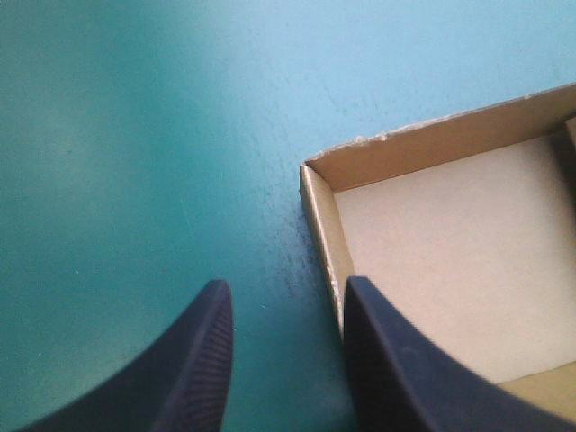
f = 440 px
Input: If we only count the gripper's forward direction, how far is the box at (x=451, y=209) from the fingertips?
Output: Something like 23.5 centimetres.
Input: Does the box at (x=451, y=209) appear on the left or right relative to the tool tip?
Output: Should be right.
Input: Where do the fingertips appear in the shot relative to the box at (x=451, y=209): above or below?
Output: In the shot, the fingertips are below the box at (x=451, y=209).
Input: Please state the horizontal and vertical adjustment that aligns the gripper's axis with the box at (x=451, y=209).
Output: You'd move 13.7 centimetres right and 6.9 centimetres down.
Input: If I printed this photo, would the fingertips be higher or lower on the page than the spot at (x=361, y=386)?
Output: In the photo, the fingertips appear higher than the spot at (x=361, y=386).
